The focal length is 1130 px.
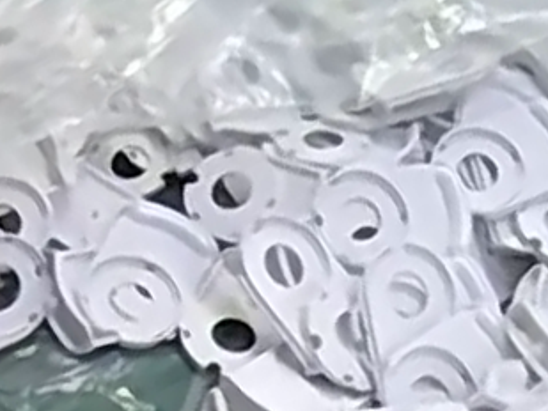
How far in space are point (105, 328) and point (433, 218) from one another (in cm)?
18.5

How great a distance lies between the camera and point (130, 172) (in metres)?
0.69

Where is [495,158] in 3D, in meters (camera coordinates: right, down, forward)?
(0.126, -0.027, 0.646)

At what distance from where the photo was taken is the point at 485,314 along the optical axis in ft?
1.89

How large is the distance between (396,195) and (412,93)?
7.4 centimetres

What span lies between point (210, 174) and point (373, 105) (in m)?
0.10

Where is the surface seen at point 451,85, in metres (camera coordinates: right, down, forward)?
(0.103, -0.069, 0.659)

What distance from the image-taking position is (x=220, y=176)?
0.65 meters

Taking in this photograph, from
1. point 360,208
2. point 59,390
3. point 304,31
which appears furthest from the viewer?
point 304,31

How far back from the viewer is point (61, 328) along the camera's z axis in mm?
580

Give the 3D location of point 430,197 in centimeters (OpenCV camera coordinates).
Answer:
(8.5, -0.4, 61.5)

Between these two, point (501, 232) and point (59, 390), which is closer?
point (59, 390)

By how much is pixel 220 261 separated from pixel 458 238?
0.420 ft

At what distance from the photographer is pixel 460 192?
621 millimetres

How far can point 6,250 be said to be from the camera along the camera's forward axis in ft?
1.87

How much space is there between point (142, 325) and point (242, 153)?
12.1 cm

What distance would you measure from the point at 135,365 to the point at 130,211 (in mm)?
93

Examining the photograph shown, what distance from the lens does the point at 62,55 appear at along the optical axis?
0.62 meters

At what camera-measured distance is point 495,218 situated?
63.1 centimetres

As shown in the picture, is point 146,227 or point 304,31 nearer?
point 146,227

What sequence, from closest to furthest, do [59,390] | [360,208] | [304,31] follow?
[59,390] → [360,208] → [304,31]

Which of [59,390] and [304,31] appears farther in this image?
[304,31]

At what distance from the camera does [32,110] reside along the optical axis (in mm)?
591
